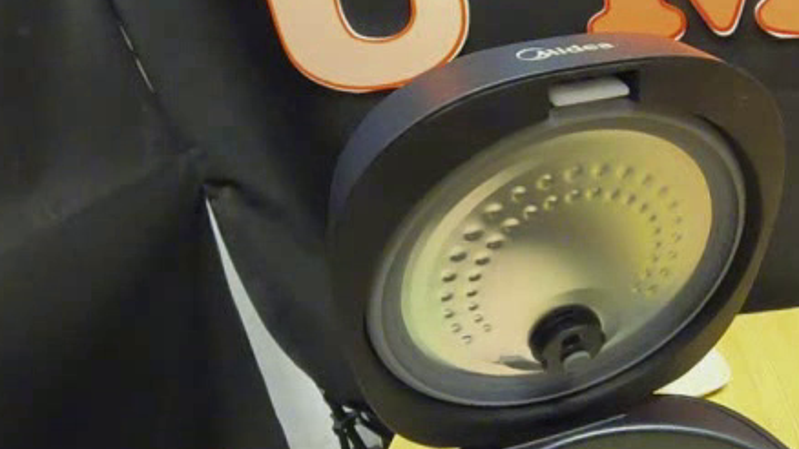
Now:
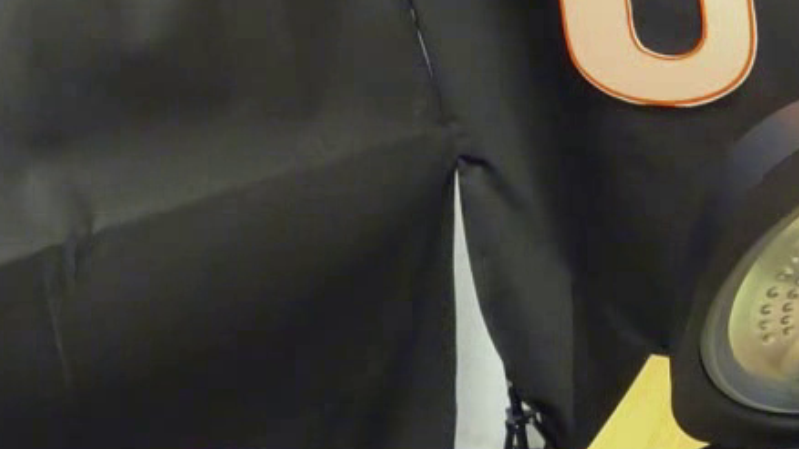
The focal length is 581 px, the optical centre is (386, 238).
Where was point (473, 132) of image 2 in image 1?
[213, 152]
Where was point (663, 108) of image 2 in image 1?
[385, 93]
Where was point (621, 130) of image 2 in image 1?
[349, 123]
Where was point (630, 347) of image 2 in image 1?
hidden
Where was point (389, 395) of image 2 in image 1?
[205, 431]
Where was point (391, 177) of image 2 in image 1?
[130, 219]
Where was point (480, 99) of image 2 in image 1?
[209, 118]
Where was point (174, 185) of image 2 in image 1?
out of view
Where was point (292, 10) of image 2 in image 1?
out of view
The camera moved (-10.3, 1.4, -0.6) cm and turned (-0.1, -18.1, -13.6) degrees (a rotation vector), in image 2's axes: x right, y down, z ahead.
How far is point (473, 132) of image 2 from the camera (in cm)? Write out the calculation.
In image 1: (213, 152)
Lens distortion: too large to triangulate
Depth by eye: about 102.9 cm
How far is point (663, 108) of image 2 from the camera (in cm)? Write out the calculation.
In image 1: (385, 93)
Lens distortion: too large to triangulate
Depth by eye: about 76.1 cm
